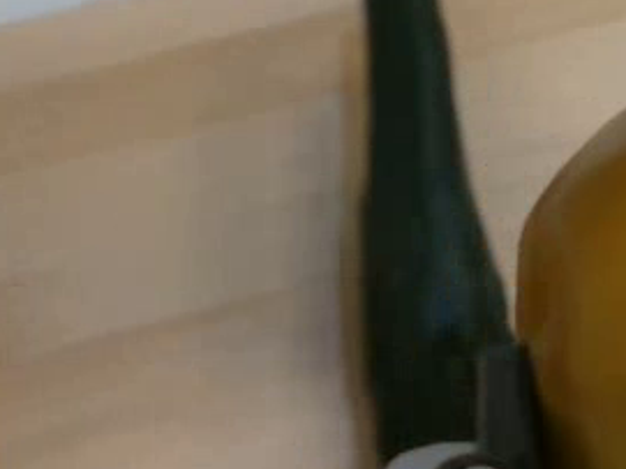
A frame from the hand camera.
**Where along the depth axis is pixel 21,419, counting from the camera? [m] Round it.**
0.34 m.

**Depth to the cutting board at 176,294, please. [m] Round it.**
0.35 m.

**Not the pixel distance, the real one: how far is the cutting board at 176,294 from pixel 285,77? [m] Round it.**
0.06 m.

